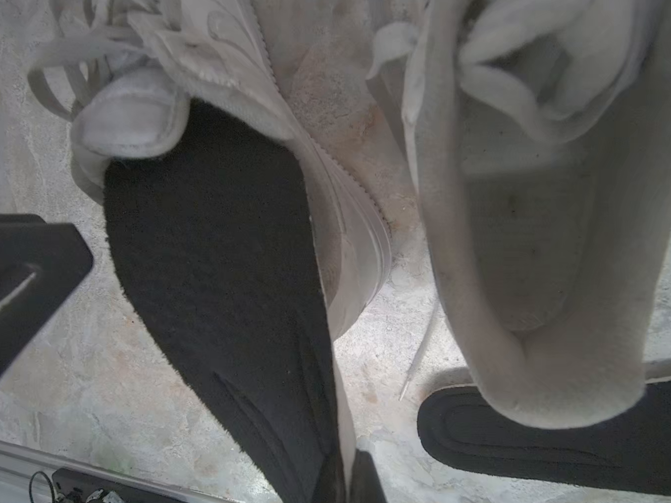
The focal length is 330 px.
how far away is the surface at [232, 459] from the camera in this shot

31.9 cm.

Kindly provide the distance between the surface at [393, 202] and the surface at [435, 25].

13.3 cm.

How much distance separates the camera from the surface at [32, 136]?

32.1 cm.

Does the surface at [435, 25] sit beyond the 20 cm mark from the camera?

No.

